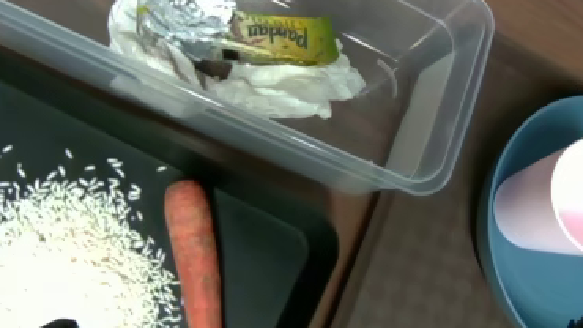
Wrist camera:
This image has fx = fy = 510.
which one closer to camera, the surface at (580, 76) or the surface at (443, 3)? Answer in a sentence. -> In the comparison between the surface at (580, 76) and the surface at (443, 3), the closer to the camera is the surface at (443, 3).
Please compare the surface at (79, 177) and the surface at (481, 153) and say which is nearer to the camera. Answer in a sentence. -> Of the surface at (79, 177) and the surface at (481, 153), the one in front from the camera's view is the surface at (79, 177).
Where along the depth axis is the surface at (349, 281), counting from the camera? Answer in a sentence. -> The surface at (349, 281) lies at roughly 13.8 inches from the camera.
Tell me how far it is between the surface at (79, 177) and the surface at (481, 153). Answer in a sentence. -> The vector from the surface at (79, 177) to the surface at (481, 153) has a length of 11.3 inches.
